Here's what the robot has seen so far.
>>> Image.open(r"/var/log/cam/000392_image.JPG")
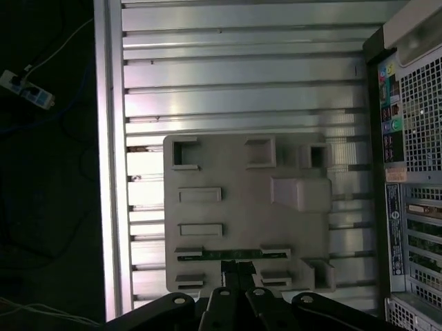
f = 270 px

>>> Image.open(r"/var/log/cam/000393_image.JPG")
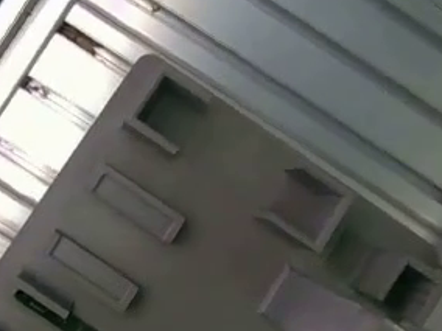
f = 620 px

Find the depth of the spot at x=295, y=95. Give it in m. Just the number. 0.385
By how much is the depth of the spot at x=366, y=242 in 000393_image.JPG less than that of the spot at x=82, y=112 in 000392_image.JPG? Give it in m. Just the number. 0.789
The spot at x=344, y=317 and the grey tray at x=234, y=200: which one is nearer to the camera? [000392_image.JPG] spot at x=344, y=317
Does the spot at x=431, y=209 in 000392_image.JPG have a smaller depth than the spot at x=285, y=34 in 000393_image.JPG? yes
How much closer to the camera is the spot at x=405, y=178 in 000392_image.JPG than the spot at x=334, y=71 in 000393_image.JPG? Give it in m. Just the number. 0.072
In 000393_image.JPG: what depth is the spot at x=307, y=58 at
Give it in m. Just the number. 0.385
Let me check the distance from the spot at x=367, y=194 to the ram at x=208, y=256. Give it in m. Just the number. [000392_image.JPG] 0.232
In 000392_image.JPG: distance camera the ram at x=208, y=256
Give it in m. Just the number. 0.347
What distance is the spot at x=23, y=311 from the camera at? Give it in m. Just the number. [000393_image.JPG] 0.345
